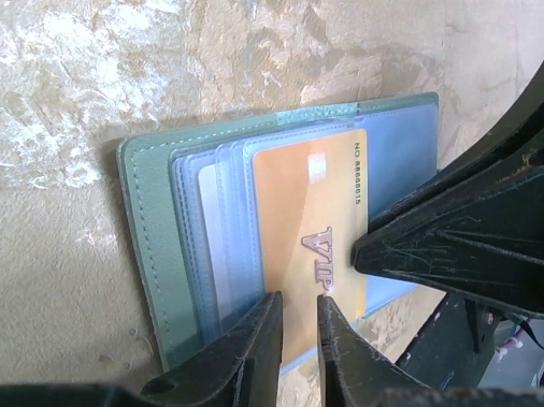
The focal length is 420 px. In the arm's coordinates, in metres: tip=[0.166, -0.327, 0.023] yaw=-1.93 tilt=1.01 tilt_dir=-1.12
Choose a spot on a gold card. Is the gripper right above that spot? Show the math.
Gold card: at (311, 183)
Going straight down, the gripper lands at: (264, 294)
Offset right in the image ≈ 0.012 m
Offset up in the image ≈ 0.043 m
Image right, in the arm's axes = (cos(yaw), sin(yaw)) = (cos(-1.93), sin(-1.93)) = (-0.352, -0.936)
Image up, in the arm's axes = (-sin(yaw), cos(yaw)) = (0.936, -0.352)
Move = offset right × image right + offset up × image up = 0.012 × (-0.352, -0.936) + 0.043 × (0.936, -0.352) = (0.036, -0.026) m
Goal = tip + move = (0.166, -0.327) + (0.036, -0.026) = (0.202, -0.353) m
Distance to move = √(0.036² + (-0.026)²) = 0.044 m
Lined up (within 0.02 m)? 0.044 ≥ 0.02, so no
